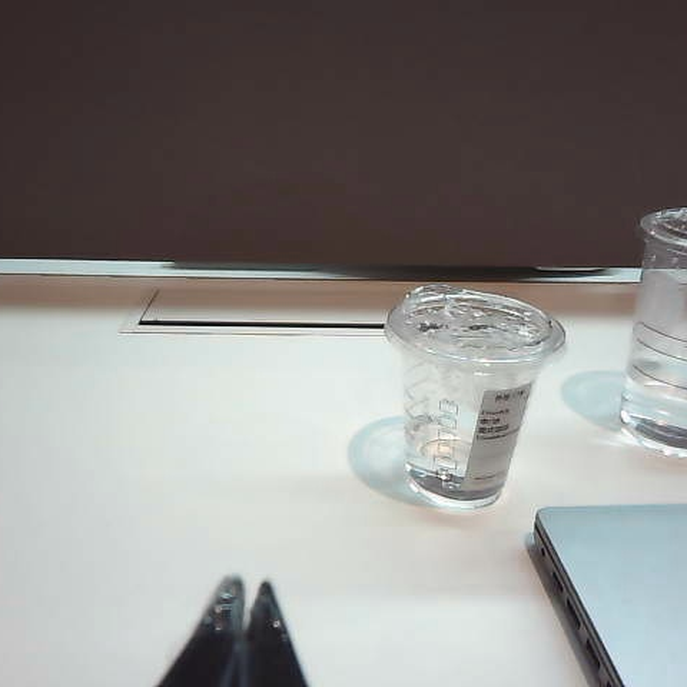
- If a tape measure were stretched from the coffee cup to the closed silver laptop, which way would it unroll in the image, right or left?
- right
- If you sort the closed silver laptop and the coffee cup by x ascending, which is at index 0, the coffee cup or the closed silver laptop?
- the coffee cup
